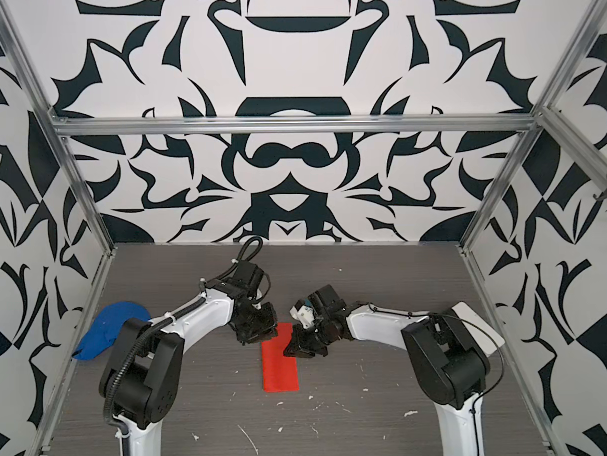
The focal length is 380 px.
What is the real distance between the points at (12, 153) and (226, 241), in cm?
63.2
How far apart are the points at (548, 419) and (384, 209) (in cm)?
70.4
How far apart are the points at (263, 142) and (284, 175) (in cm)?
11.9
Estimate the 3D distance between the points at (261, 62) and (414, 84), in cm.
36.5
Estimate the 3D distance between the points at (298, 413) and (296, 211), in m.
0.606
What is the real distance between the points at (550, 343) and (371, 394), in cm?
45.5
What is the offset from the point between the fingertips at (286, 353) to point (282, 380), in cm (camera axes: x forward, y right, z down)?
-4.4, -1.0, 5.8
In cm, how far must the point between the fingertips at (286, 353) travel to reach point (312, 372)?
8.1
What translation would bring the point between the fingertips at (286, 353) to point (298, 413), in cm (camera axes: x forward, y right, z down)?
-9.3, 2.5, 12.4
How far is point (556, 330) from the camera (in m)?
0.898
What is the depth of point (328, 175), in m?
1.096
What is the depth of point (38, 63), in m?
0.861
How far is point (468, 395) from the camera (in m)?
0.584
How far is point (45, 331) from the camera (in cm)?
95.9
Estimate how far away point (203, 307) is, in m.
0.636
